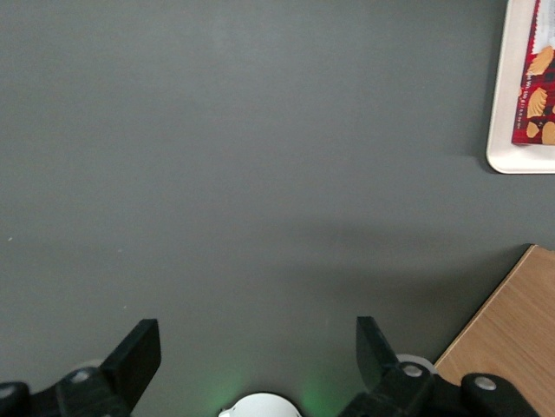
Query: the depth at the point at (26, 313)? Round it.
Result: 65 centimetres.
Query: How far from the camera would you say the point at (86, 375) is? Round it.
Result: 10 centimetres.
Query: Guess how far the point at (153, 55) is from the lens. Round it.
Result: 51 centimetres.
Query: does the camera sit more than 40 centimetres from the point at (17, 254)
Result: Yes.
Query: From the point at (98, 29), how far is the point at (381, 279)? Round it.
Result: 60 centimetres.
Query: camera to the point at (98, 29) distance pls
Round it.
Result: 51 centimetres.
